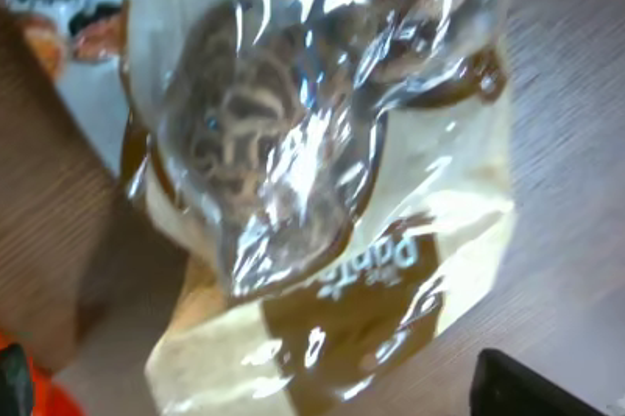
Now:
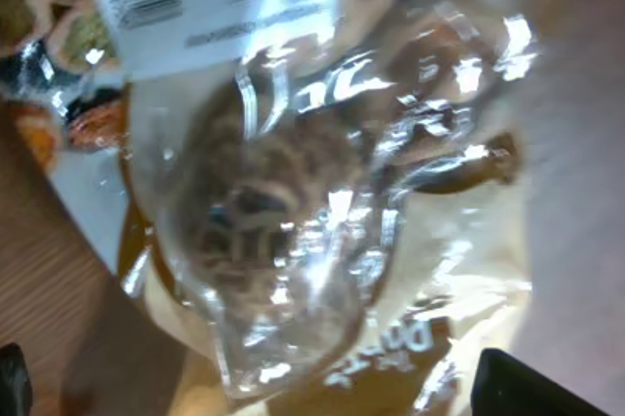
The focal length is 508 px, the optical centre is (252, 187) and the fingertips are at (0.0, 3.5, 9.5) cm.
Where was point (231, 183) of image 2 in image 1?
[224, 92]
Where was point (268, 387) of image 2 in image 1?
[262, 287]
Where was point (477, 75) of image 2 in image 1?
out of view
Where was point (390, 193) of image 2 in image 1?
[373, 109]
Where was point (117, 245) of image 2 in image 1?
[120, 153]
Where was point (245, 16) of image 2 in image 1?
out of view
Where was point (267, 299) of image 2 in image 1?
[258, 202]
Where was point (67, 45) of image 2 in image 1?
out of view
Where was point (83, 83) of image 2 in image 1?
out of view
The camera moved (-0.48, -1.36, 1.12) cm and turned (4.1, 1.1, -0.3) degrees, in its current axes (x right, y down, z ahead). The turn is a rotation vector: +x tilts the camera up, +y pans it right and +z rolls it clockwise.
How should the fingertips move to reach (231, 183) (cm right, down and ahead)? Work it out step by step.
In image 1: (224, 92)
Lens distortion: small
Without the rotation = (224, 92) rotated by (-4.1, -1.1, 0.3) degrees = (215, 129)
Parallax in y = 129 - 183 = -54 px
Pixels from centre = 129 - 187 = -58 px
Depth = (focal length · move down - pixels from centre · move ahead) / parallax = (508 · (-1.36) - (-58) · 1.12) / (-54) = (-690.88 - (-64.96)) / (-54) = -625.92 / (-54) = 11.6 cm
Right of the camera = (x - centre x) · depth / focal length = (231 - 252) · 11.6 / 508 = -0.5 cm
Down from the camera = (y - centre y) · depth / focal length = (183 - 187) · 11.6 / 508 = -0.1 cm
Offset = (right, down, depth) - fingertips = (-0.5, -0.1, 11.6) - (0.0, 3.5, 9.5) = (-0.5, -3.6, 2.1) cm
Between the fingers? no
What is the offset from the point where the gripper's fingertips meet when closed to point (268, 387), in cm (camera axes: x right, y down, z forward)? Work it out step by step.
In image 1: (262, 287)
Lens distortion: small
Without the rotation = (262, 287) rotated by (-4.1, -1.1, 0.3) degrees = (252, 325)
Parallax in y = 325 - 387 = -62 px
Pixels from centre = 325 - 187 = 138 px
Depth = (focal length · move down - pixels from centre · move ahead) / parallax = (508 · (-1.36) - 138 · 1.12) / (-62) = (-690.88 - 154.56) / (-62) = -845.44 / (-62) = 13.6 cm
Right of the camera = (x - centre x) · depth / focal length = (268 - 252) · 13.6 / 508 = 0.4 cm
Down from the camera = (y - centre y) · depth / focal length = (387 - 187) · 13.6 / 508 = 5.4 cm
Offset = (right, down, depth) - fingertips = (0.4, 5.4, 13.6) - (0.0, 3.5, 9.5) = (0.4, 1.9, 4.1) cm
Between the fingers? no
